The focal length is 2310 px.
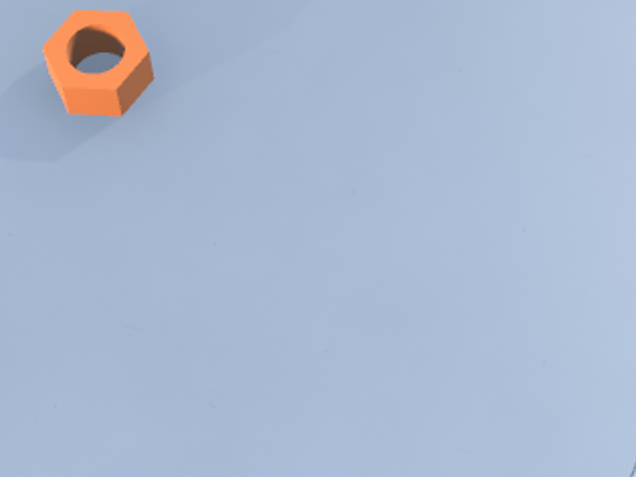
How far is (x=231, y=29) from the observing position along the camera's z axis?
2.127 ft

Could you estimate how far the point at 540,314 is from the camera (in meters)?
0.599

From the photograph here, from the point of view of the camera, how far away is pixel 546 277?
1.983 ft

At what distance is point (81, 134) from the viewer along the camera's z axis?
633mm

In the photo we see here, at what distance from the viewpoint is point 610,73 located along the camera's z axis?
24.99 inches

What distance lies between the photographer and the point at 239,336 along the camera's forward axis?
23.63 inches
